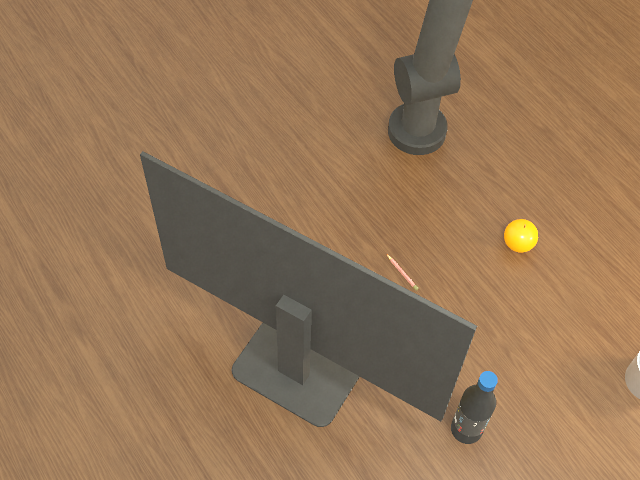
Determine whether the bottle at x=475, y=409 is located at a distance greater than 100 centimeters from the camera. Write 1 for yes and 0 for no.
1
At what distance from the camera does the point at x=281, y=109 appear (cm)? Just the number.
213
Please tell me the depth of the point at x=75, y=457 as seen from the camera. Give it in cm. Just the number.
170
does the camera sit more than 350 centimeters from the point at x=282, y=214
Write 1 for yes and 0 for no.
0
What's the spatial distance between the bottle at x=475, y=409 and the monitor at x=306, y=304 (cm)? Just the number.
35
